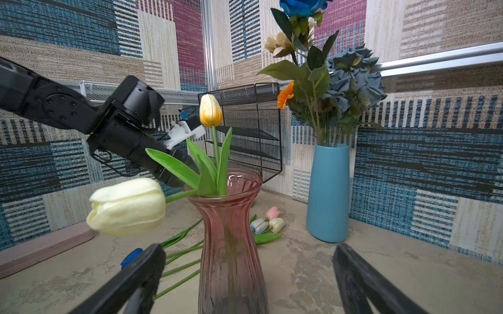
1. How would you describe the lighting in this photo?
Bright, fairly even indoor lighting.
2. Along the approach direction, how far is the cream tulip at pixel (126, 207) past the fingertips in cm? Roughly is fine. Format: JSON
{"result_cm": 2}
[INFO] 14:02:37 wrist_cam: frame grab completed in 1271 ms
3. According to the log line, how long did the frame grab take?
The frame grab took 1271 ms.
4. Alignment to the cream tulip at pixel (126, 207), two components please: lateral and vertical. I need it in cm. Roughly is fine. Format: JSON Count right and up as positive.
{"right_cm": -7, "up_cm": 2}
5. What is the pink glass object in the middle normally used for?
It is a vase, normally used for holding flowers in water.
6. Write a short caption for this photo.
A robot arm and gripper work around vases of flowers on a table.
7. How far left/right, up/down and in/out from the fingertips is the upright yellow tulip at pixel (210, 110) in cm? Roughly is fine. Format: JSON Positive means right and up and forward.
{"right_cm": -5, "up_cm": 3, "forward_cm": 19}
